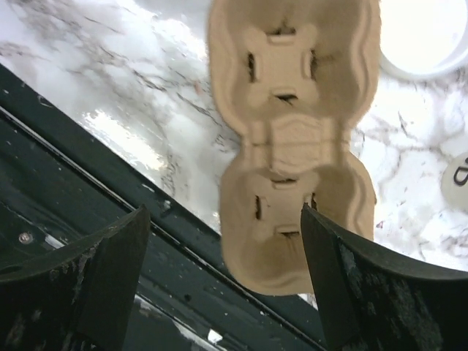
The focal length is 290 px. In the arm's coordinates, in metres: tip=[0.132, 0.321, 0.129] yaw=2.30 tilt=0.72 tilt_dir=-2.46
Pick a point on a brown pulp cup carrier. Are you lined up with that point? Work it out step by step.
Brown pulp cup carrier: at (295, 62)
Spot straight below the gripper: (224, 197)
Error right in the picture: about 0.054 m
Error up in the picture: about 0.093 m
Picture right, in the arm's axes = (cos(yaw), sin(yaw)) = (cos(2.30), sin(2.30)) = (-0.666, 0.746)
Picture up, in the arm's axes = (-sin(yaw), cos(yaw)) = (-0.746, -0.666)
Move = error right * picture right + error up * picture up = 0.054 * (-0.666, 0.746) + 0.093 * (-0.746, -0.666) = (-0.105, -0.022) m
Goal = tip + move = (0.132, 0.321) + (-0.105, -0.022) = (0.027, 0.299) m
Distance to move = sqrt((-0.105)^2 + (-0.022)^2) = 0.107 m
Lined up (within 0.02 m)? 0.107 >= 0.02, so no
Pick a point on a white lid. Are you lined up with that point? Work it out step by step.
White lid: at (454, 186)
Spot straight below the gripper: (224, 197)
Error right in the picture: about 0.212 m
Error up in the picture: about -0.009 m, after correcting for the viewing angle (in raw pixels, the point is above the landing spot)
Picture right, in the arm's axes = (cos(yaw), sin(yaw)) = (cos(2.30), sin(2.30)) = (-0.666, 0.746)
Picture up, in the arm's axes = (-sin(yaw), cos(yaw)) = (-0.746, -0.666)
Move = error right * picture right + error up * picture up = 0.212 * (-0.666, 0.746) + (-0.009) * (-0.746, -0.666) = (-0.134, 0.164) m
Goal = tip + move = (0.132, 0.321) + (-0.134, 0.164) = (-0.002, 0.485) m
Distance to move = sqrt((-0.134)^2 + 0.164^2) = 0.212 m
Lined up (within 0.02 m)? 0.212 >= 0.02, so no
